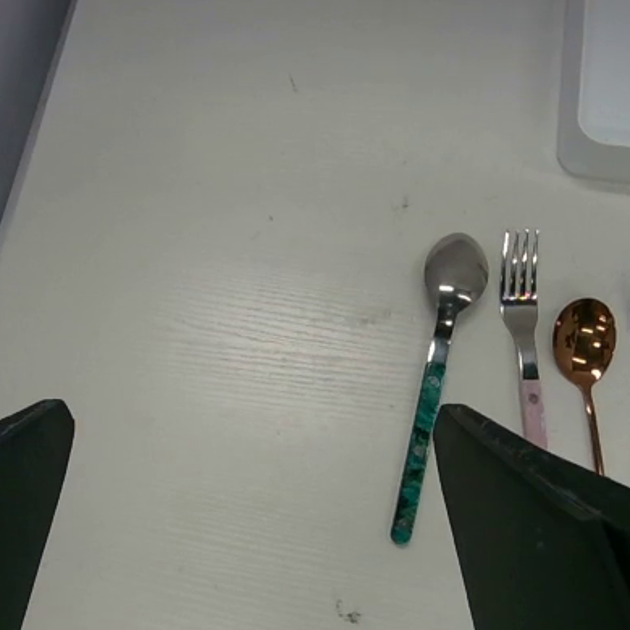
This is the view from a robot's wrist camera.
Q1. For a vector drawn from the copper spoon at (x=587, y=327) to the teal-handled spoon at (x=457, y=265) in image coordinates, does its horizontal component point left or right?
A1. left

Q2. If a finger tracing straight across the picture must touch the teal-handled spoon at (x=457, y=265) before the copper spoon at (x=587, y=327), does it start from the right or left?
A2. left

